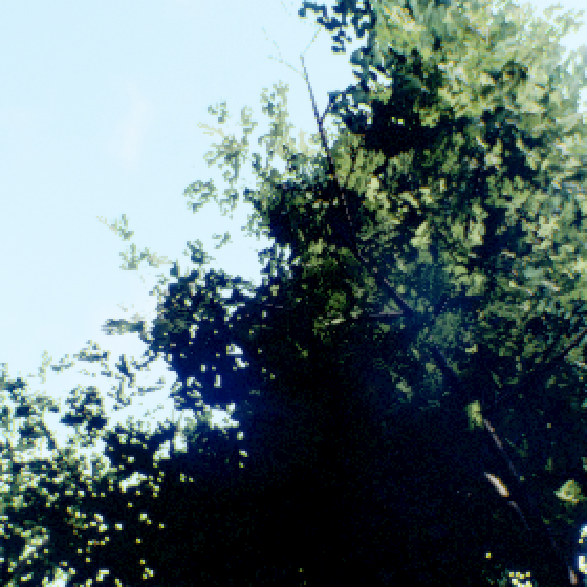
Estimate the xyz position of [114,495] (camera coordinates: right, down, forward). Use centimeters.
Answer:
(-536, 613, 2022)

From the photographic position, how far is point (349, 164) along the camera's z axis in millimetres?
16340

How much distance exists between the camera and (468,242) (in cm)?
1552

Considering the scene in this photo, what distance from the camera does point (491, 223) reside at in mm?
23477

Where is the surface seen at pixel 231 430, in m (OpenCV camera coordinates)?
(-1.67, 3.84, 18.60)

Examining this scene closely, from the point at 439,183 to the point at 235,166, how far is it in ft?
16.4

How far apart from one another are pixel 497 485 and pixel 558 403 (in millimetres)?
4513

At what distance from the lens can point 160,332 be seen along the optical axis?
18.9 m

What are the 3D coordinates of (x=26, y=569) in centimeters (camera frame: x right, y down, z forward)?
(-1471, 1531, 3704)

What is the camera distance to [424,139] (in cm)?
2358

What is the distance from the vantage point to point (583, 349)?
17.6 metres

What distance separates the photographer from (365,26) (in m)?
30.4

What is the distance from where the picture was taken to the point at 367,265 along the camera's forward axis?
1552cm

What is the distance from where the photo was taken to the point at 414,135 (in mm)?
23435

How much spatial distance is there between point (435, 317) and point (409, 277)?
118 cm
